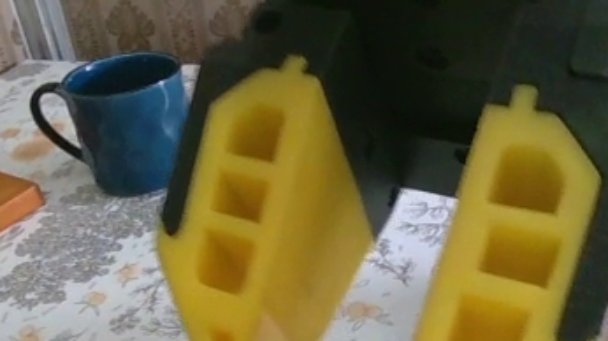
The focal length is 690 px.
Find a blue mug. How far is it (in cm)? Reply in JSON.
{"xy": [127, 101], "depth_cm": 47.3}
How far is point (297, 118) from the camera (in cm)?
11.9
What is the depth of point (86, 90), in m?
0.52
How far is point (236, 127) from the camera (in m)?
0.12
